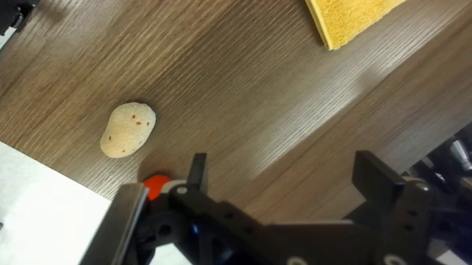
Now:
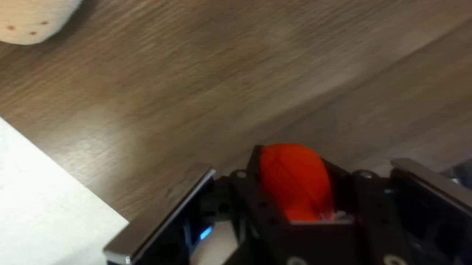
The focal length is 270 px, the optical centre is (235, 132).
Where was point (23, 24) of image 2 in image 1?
[130, 147]
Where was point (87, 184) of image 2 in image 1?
hidden
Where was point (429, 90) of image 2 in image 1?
[391, 112]
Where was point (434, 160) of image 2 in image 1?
[411, 155]
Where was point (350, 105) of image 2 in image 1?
[339, 135]
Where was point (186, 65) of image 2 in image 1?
[223, 139]
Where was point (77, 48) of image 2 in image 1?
[154, 147]
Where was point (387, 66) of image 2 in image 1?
[357, 105]
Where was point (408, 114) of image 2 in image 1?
[381, 130]
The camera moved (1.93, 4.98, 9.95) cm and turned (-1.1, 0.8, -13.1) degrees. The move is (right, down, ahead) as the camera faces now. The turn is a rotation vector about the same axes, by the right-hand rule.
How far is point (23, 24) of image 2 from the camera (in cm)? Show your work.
In image 1: (130, 147)
Lens distortion: small
Without the rotation = (130, 147) rotated by (1.1, -0.8, 13.1) degrees = (126, 117)
Disparity in x = 126 − 23 = 103 px
Pixels from centre = 126 − 235 = -109 px
Depth = (focal length × move right − pixels from centre × move ahead) ÷ disparity = (270 × 1.93 − (-109) × 9.95) ÷ 103 = (521.1 − (-1084.55)) ÷ 103 = 1605.65 ÷ 103 = 15.6 cm
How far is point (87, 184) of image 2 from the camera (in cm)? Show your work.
In image 1: hidden, so can't triangulate
Depth by eye ≈ 25.6 cm
